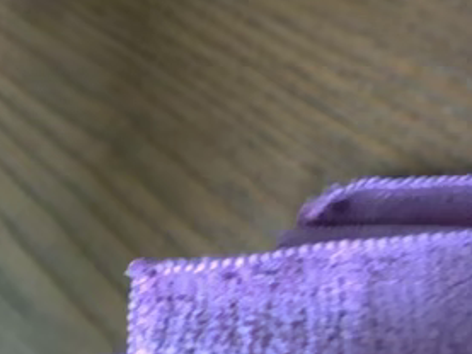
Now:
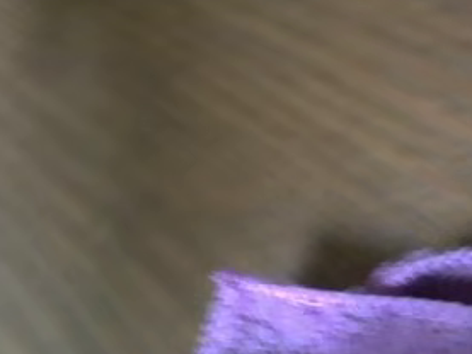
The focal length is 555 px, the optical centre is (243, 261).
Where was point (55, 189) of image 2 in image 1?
[53, 117]
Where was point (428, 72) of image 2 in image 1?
[362, 16]
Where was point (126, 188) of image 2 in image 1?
[118, 113]
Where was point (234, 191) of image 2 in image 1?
[210, 112]
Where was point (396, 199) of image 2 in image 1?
[337, 113]
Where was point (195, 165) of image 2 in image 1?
[177, 93]
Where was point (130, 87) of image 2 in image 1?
[120, 30]
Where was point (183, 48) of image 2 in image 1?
out of view
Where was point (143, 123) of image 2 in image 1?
[133, 59]
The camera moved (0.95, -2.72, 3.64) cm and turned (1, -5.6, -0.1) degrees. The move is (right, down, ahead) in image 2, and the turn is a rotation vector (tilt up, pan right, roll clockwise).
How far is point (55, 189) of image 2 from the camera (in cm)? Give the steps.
In image 1: (53, 117)
Lens distortion: small
Corrected for the turn = (53, 117) rotated by (-1, 5.6, 0.1) degrees = (113, 131)
Disparity in x = 113 - 55 = 58 px
Pixels from centre = 113 - 243 = -130 px
Depth = (focal length * move right - pixels from centre * move ahead) / disparity = (555 * 0.95 - (-130) * 3.64) / 58 = (527.25 - (-473.2)) / 58 = 1000.45 / 58 = 17.2 cm
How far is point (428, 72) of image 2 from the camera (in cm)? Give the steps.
In image 1: (362, 16)
Lens distortion: small
Corrected for the turn = (362, 16) rotated by (-1, 5.6, 0.1) degrees = (419, 22)
Disparity in y = 22 - 72 = -50 px
Pixels from centre = 22 - 261 = -239 px
Depth = (focal length * move down - pixels from centre * move ahead) / disparity = (555 * (-2.72) - (-239) * 3.64) / (-50) = (-1509.6 - (-869.96)) / (-50) = -639.64 / (-50) = 12.8 cm
